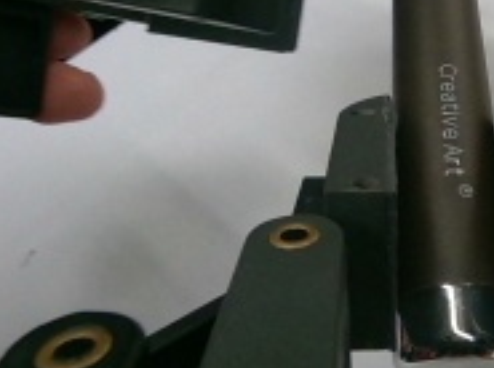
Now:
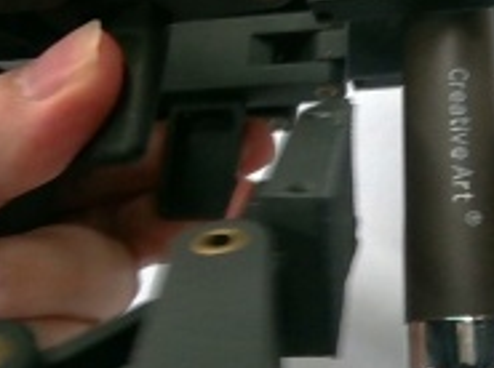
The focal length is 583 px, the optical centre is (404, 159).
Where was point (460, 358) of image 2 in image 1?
moved
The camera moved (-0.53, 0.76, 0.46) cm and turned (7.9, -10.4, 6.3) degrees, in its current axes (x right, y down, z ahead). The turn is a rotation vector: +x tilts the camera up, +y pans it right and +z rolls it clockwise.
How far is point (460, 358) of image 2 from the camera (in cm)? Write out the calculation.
Match in image 1: it moved, so can't triangulate
Depth ≈ 8.3 cm
